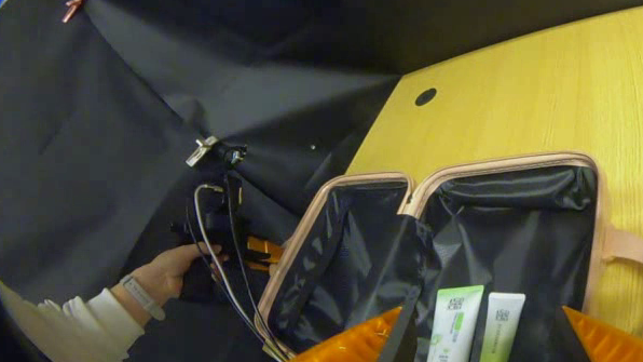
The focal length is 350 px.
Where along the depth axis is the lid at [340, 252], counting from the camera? The lid at [340, 252] sits about 472 mm away.
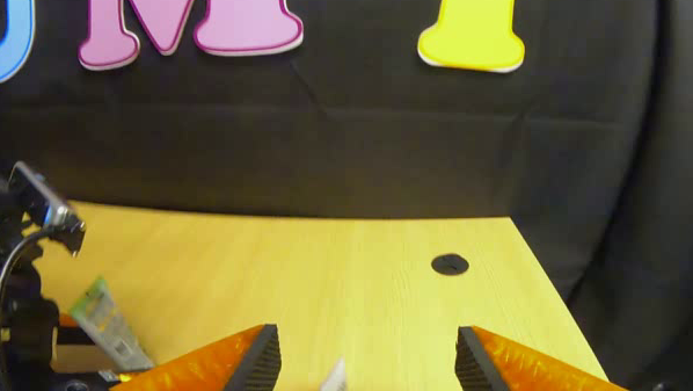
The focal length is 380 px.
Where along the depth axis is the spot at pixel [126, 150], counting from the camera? The spot at pixel [126, 150] sits about 566 mm away.
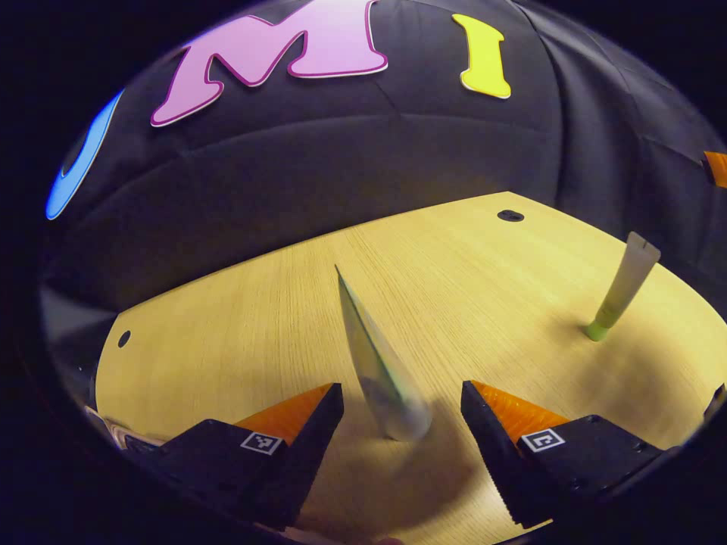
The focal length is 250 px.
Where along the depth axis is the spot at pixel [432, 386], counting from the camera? The spot at pixel [432, 386] sits about 166 mm away.
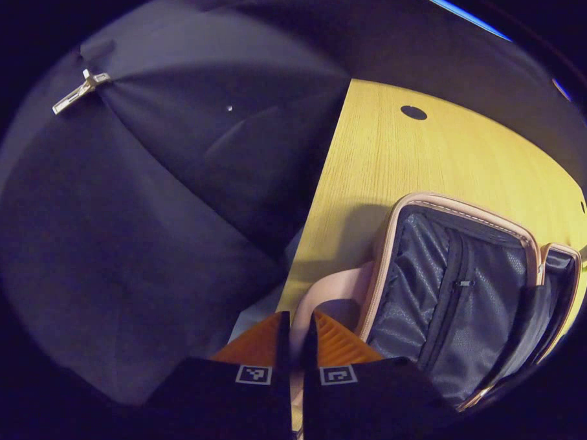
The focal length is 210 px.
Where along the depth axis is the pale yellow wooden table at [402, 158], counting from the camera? The pale yellow wooden table at [402, 158] sits about 266 mm away.
